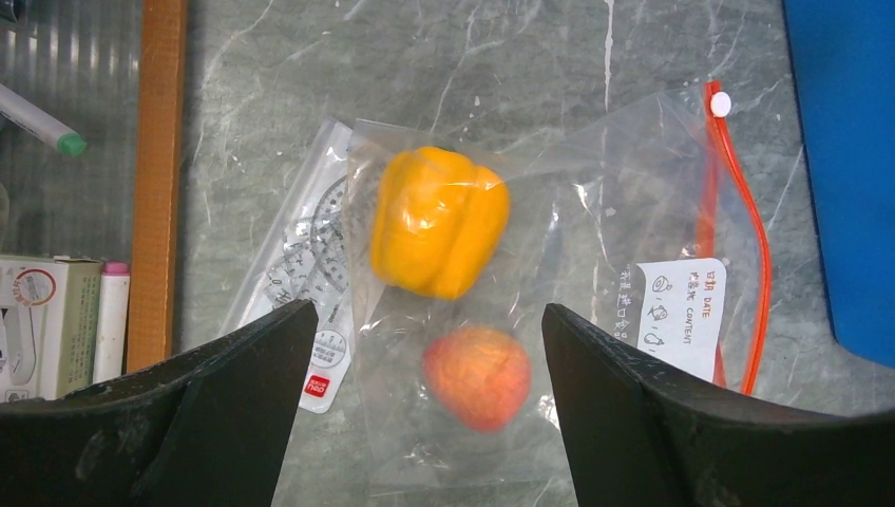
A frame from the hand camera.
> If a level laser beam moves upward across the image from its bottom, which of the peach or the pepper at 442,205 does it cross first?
The peach
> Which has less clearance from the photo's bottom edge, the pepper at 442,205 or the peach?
The peach
